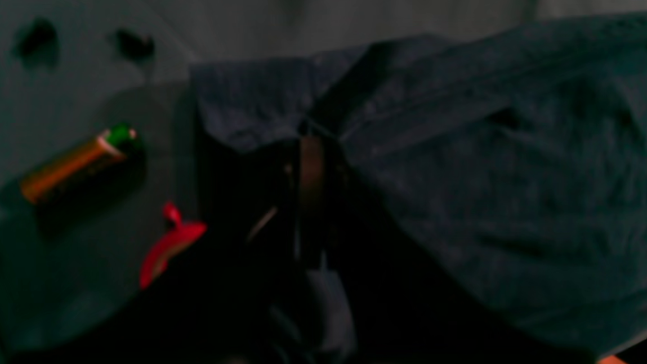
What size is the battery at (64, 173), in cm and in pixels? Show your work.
True size ≈ 5.6 cm
Endpoints: (24, 195), (138, 134)
Size in the image = sqrt((138 - 24)^2 + (195 - 134)^2) = 129 px
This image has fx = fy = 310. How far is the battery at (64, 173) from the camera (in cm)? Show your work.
Distance from the camera = focal length * true size / size in the image = 310 * 5.6 / 129 = 13.5 cm
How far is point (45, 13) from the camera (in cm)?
13.0
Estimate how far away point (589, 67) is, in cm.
17.0
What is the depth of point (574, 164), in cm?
18.4
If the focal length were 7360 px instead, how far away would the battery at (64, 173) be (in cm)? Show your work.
Distance from the camera = focal length * true size / size in the image = 7360 * 5.6 / 129 = 319.5 cm
